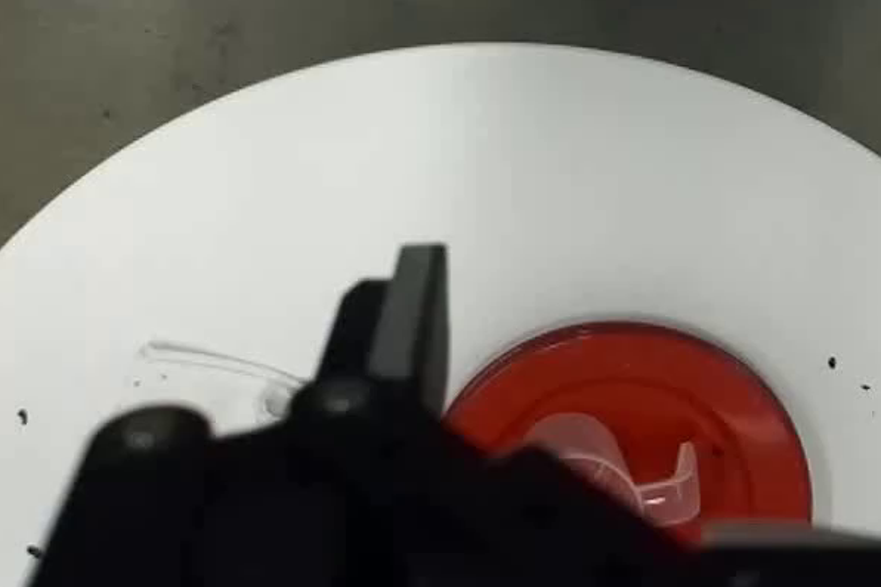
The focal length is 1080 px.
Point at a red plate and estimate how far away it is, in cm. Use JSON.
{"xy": [636, 374], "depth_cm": 70.1}
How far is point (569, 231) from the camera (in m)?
0.71
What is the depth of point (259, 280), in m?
0.72
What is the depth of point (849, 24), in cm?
149.4
